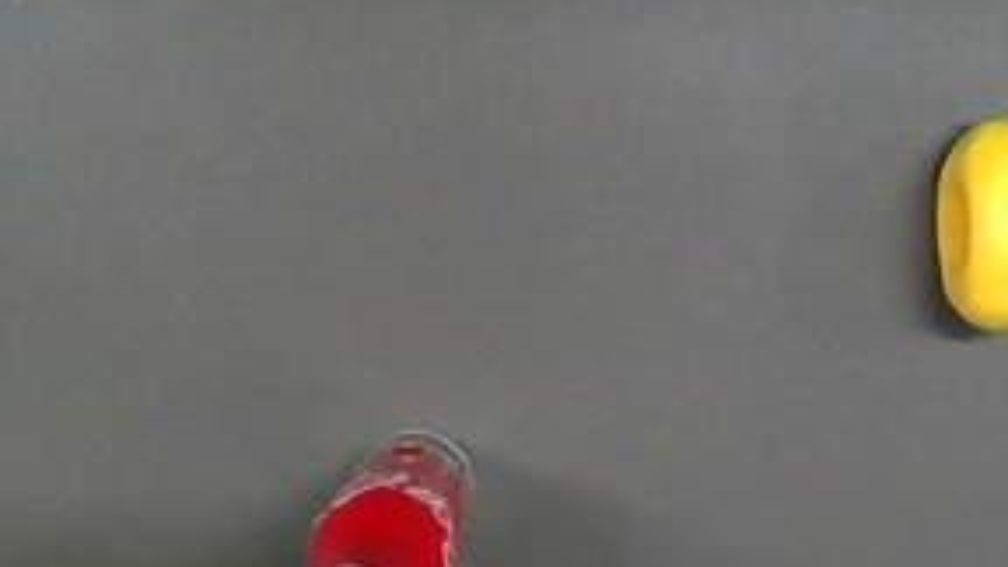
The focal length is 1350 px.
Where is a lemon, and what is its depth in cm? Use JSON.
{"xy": [999, 176], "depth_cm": 53.8}
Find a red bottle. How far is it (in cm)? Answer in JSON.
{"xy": [386, 537], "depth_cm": 46.9}
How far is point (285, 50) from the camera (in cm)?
57.4
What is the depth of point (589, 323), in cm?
59.4
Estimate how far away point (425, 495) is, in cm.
51.1
